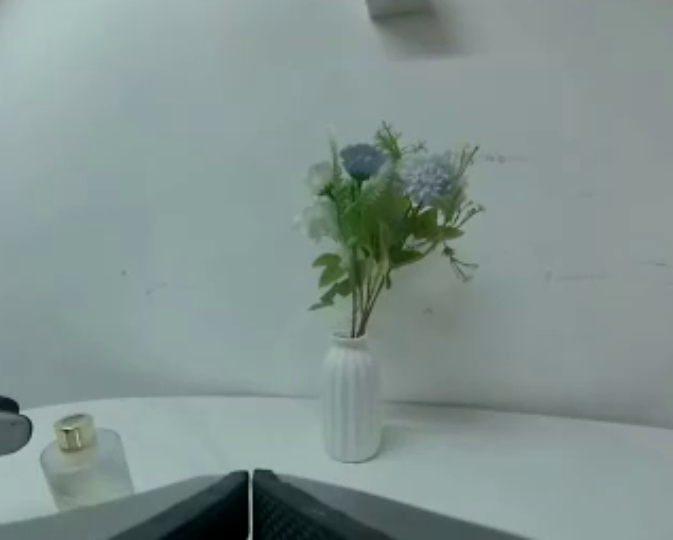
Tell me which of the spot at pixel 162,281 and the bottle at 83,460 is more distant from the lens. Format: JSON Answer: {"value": "spot at pixel 162,281"}
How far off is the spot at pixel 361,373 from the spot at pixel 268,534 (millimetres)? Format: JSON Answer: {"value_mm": 207}
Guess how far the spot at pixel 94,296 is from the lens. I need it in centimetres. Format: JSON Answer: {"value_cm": 49.4}
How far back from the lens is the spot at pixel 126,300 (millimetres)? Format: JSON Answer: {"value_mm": 481}
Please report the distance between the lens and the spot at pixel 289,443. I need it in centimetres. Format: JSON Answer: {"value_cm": 31.5}
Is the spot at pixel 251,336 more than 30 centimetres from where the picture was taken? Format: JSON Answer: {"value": true}
